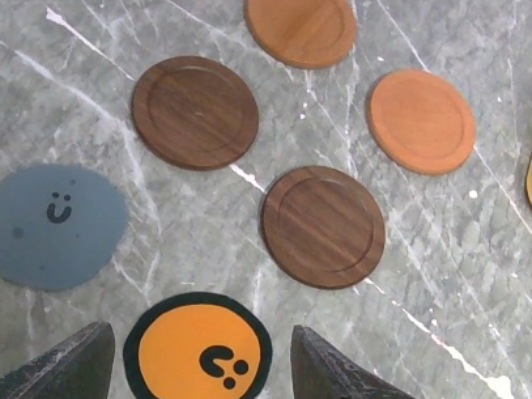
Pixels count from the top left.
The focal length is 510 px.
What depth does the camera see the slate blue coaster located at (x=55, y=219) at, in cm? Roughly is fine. Along the camera's viewing axis, the slate blue coaster located at (x=55, y=219) is 32cm out.
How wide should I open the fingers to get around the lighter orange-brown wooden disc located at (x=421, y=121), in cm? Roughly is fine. From the image, the width of the lighter orange-brown wooden disc located at (x=421, y=121) is estimated at 9cm.
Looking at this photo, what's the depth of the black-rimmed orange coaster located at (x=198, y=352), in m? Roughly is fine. The distance from the camera to the black-rimmed orange coaster located at (x=198, y=352) is 0.32m.
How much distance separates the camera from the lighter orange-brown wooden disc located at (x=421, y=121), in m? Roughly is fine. The camera is separated from the lighter orange-brown wooden disc located at (x=421, y=121) by 0.39m.
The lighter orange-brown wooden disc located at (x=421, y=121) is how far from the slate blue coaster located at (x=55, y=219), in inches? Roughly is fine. The distance of the slate blue coaster located at (x=55, y=219) from the lighter orange-brown wooden disc located at (x=421, y=121) is about 11in.
